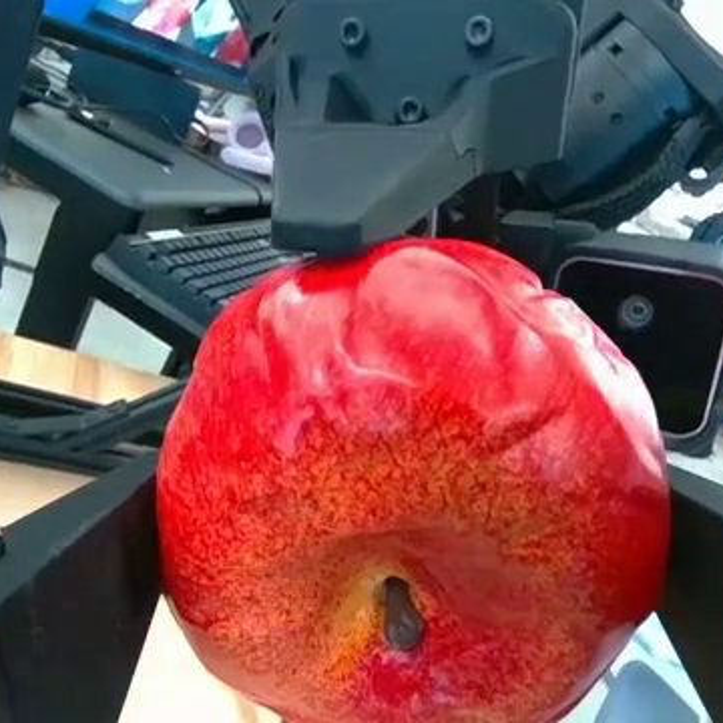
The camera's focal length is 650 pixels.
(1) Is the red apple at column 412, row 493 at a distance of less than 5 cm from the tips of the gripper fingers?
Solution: Yes
